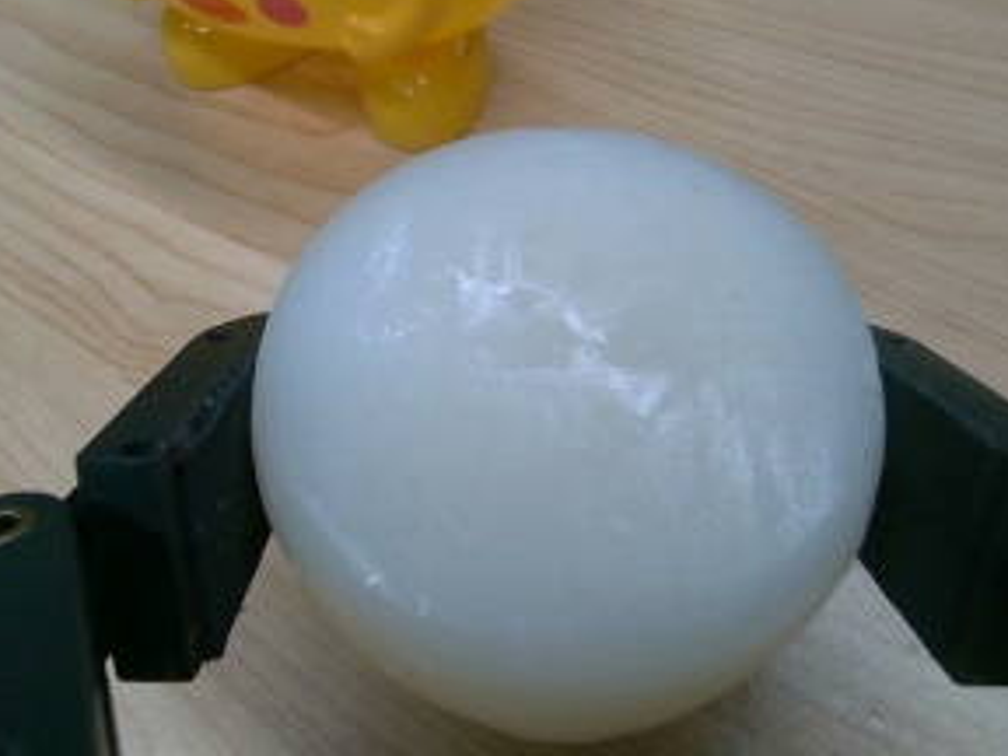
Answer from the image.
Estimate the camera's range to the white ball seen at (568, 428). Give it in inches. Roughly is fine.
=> 3
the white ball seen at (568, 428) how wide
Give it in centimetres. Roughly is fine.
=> 6
